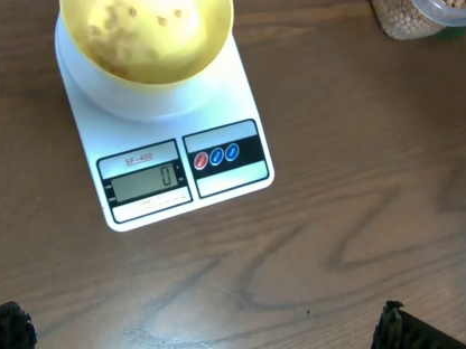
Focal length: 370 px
> left or right of the gripper, the display?
left
> left or right of the gripper, the white scale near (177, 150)?
left
> left or right of the gripper, the yellow bowl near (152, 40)?
left
> In the eye-in-hand camera, how far vertically is the yellow bowl from the gripper's approach line, in mm? Count down as positive.
-60
